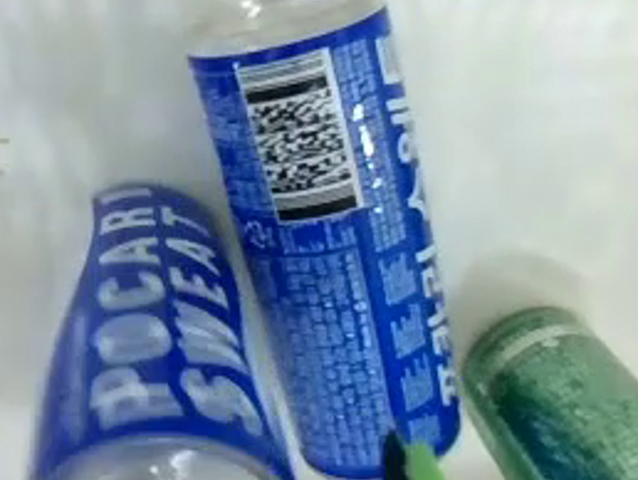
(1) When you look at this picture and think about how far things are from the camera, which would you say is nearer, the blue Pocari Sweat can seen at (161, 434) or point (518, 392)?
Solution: The blue Pocari Sweat can seen at (161, 434).
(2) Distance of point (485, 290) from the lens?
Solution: ~296 mm.
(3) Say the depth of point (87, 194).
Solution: ~257 mm.
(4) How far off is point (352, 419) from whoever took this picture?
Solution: ~241 mm.
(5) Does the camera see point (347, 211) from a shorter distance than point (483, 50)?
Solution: Yes.
